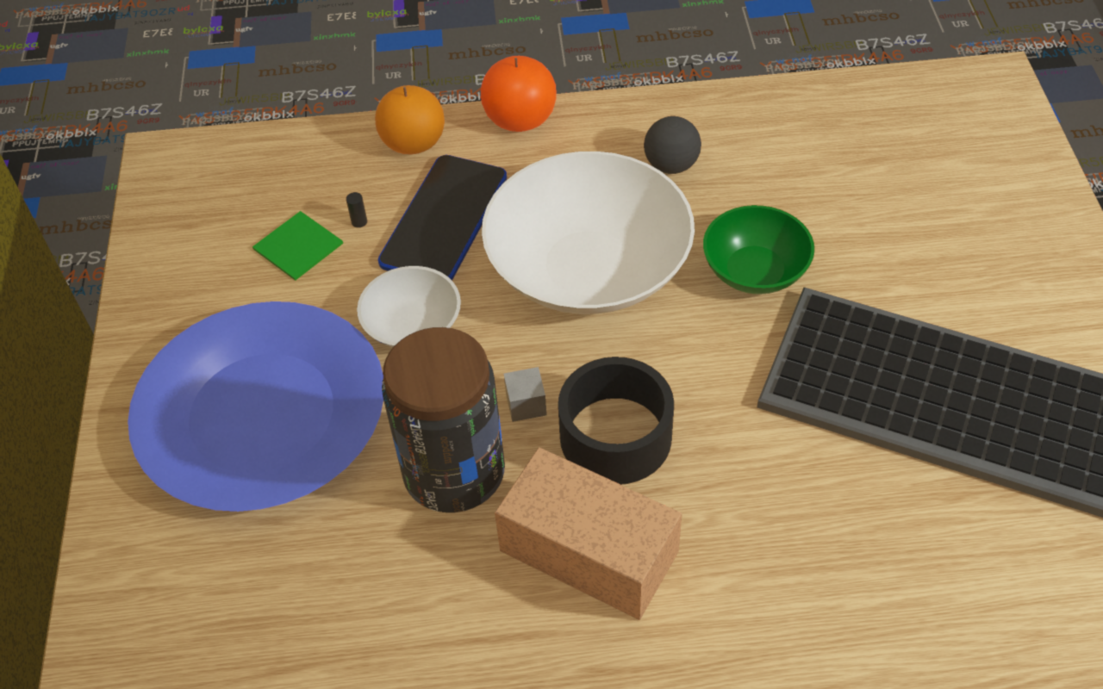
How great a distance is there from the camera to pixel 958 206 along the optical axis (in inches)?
46.57

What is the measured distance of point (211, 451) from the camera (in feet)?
3.420

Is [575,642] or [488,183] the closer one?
[575,642]

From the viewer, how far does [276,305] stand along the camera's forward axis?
3.653 ft

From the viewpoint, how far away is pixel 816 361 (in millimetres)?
1060

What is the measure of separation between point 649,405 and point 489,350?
14.9 centimetres

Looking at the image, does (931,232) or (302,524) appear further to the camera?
(931,232)

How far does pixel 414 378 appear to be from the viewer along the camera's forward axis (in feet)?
2.983

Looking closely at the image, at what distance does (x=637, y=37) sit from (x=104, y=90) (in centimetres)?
96.0

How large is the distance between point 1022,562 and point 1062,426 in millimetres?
122

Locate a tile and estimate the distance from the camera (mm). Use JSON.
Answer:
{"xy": [297, 245], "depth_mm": 1177}

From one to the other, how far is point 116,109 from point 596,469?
5.168ft

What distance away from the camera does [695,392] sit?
1.066 meters

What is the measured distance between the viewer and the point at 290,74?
7.544 ft

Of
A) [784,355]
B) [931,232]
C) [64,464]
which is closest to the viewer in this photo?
[784,355]

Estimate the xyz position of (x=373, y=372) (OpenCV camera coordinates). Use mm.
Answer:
(-148, 23, 1067)

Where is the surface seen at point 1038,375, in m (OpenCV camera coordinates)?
(0.396, 0.025, 1.043)

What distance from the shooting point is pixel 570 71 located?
2277 millimetres
